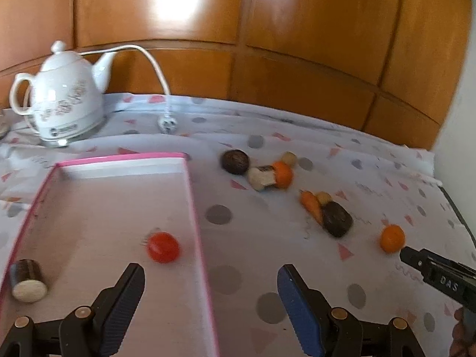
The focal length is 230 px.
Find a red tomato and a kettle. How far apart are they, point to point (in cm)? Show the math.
Red tomato: at (163, 247), depth ≈ 19.5 cm
Kettle: at (64, 109), depth ≈ 30.6 cm
Offset across the image ≈ 29.0 cm
Depth offset = 30.6 − 19.5 = 11.1 cm
Total distance = √(offset across the image² + depth offset²) = √(29.0² + 11.1²) = 31.1 cm
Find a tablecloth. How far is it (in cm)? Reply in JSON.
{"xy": [248, 303], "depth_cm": 18.7}
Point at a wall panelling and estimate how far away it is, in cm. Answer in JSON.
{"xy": [285, 22], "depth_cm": 34.4}
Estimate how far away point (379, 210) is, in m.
0.316
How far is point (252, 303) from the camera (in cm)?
18.7
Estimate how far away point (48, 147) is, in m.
0.344
